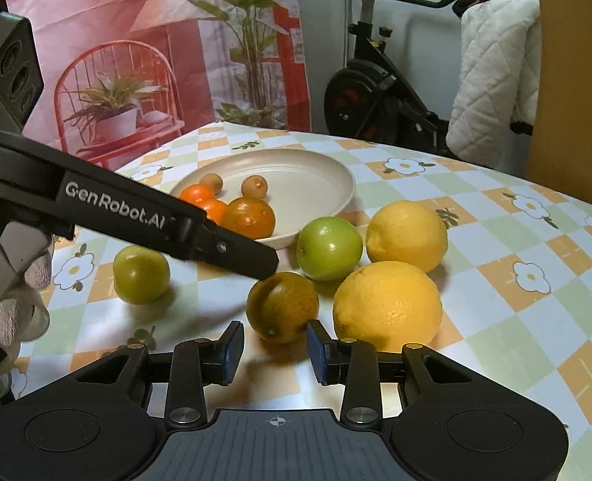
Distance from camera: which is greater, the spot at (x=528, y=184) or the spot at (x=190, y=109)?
the spot at (x=190, y=109)
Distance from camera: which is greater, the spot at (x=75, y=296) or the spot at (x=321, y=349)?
the spot at (x=75, y=296)
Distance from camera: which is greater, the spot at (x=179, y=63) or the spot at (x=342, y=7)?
the spot at (x=342, y=7)
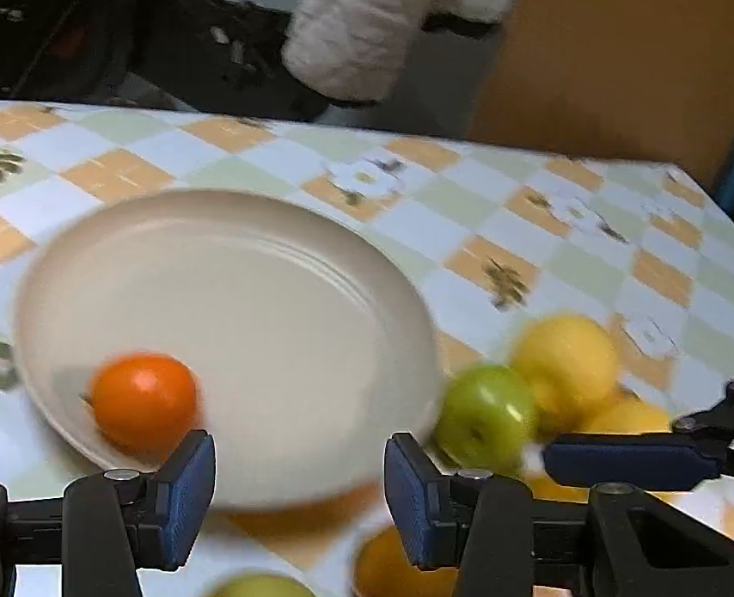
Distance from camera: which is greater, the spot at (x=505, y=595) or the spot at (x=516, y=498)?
the spot at (x=516, y=498)
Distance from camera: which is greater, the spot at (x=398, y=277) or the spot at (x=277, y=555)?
the spot at (x=398, y=277)
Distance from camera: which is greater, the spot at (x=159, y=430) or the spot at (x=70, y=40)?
the spot at (x=70, y=40)
